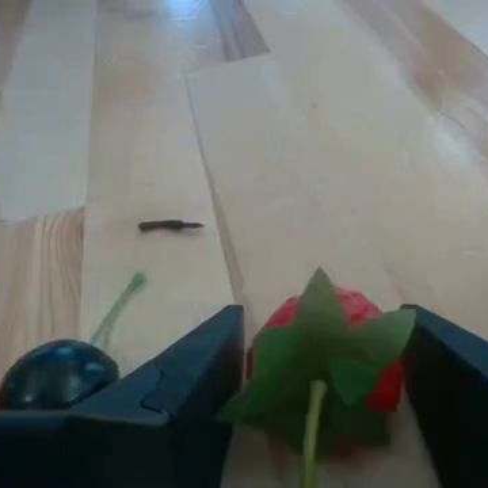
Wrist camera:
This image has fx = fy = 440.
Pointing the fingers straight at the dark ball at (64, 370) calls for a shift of 6 centimetres left and 0 centimetres down.
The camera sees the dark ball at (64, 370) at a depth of 9 centimetres.
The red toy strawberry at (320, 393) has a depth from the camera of 8 centimetres.
